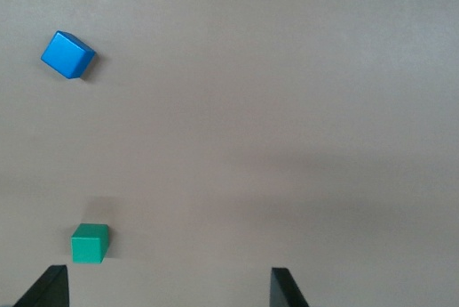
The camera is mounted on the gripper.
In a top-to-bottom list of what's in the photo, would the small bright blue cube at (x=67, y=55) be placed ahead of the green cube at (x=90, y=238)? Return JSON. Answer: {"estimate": "yes"}
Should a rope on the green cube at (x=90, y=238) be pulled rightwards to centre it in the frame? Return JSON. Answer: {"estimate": "yes"}
